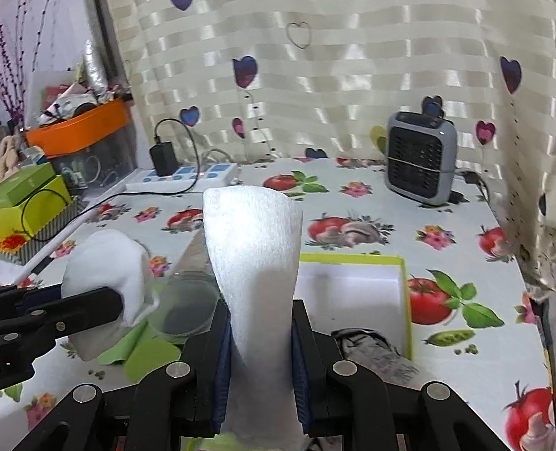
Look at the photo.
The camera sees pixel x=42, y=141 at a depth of 23 inches.
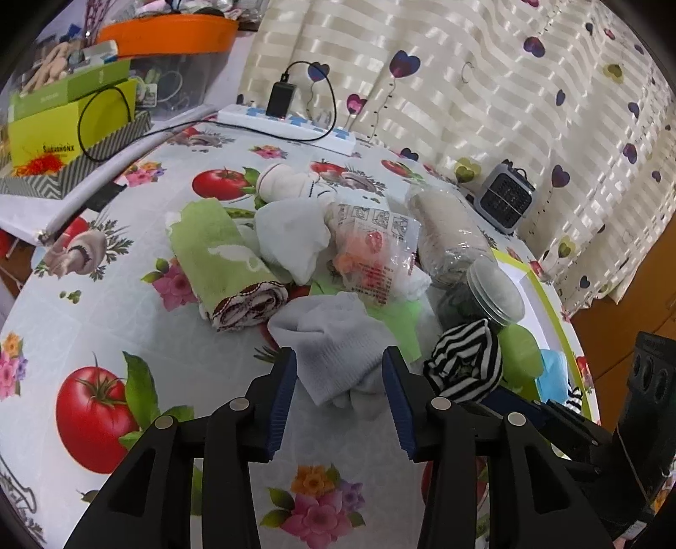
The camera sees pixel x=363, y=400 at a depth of 5 inches.
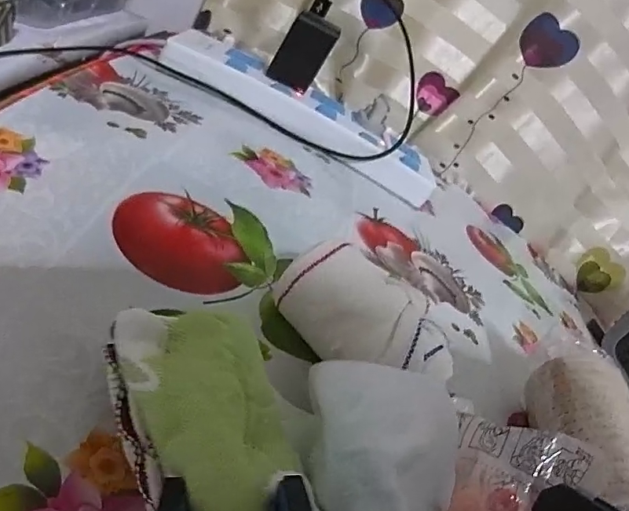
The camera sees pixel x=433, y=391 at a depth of 6 inches.
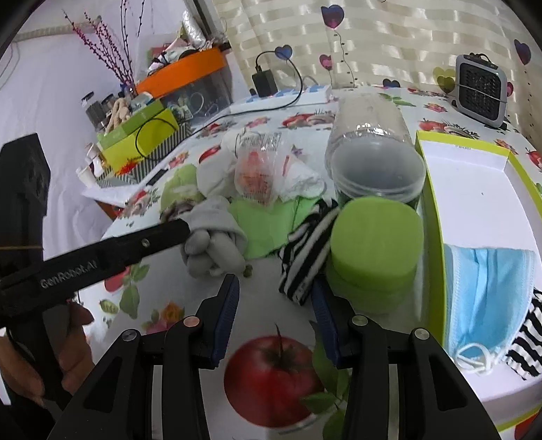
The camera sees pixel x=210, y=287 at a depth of 7 inches.
